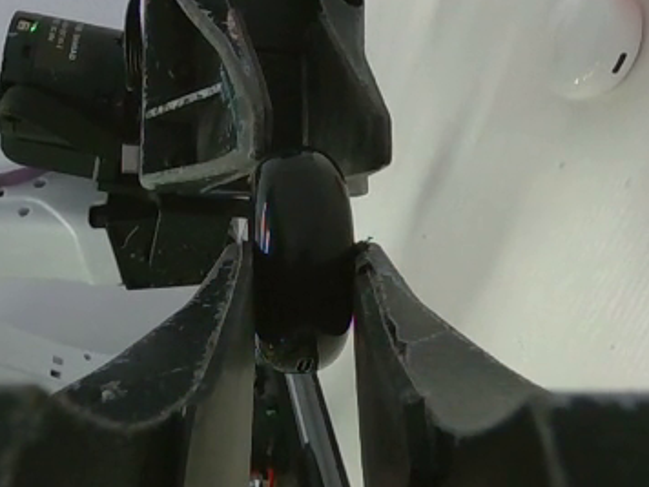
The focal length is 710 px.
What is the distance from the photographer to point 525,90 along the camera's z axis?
13.51 inches

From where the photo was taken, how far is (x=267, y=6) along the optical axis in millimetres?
236

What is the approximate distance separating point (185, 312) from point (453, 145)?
0.324 meters

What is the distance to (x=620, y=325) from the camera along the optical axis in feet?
0.879

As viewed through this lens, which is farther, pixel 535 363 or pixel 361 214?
pixel 361 214

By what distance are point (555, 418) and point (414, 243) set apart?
0.404 meters

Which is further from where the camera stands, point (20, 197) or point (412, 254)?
point (412, 254)

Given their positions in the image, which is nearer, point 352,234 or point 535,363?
point 352,234

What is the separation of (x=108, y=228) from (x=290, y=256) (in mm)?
236

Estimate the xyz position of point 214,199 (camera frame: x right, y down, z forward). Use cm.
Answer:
(-5.3, -2.1, 33.9)

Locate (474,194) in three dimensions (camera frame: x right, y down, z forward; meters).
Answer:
(0.080, -0.027, 0.378)

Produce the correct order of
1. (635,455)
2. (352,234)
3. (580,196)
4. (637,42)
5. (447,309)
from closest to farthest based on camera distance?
(635,455), (352,234), (637,42), (580,196), (447,309)

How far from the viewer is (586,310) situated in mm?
287

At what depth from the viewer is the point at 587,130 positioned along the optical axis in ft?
0.973

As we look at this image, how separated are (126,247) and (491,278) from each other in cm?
18.1

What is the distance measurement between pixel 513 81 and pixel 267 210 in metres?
0.254

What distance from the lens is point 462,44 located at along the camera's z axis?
409mm

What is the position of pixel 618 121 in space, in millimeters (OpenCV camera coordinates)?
(117, -48, 279)

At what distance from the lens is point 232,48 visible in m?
0.177

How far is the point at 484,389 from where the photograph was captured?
7.7 centimetres

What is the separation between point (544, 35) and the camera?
1.094 feet

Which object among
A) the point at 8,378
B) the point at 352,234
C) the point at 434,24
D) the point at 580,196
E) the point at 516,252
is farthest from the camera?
the point at 8,378

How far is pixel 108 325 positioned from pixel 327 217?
2.705 ft
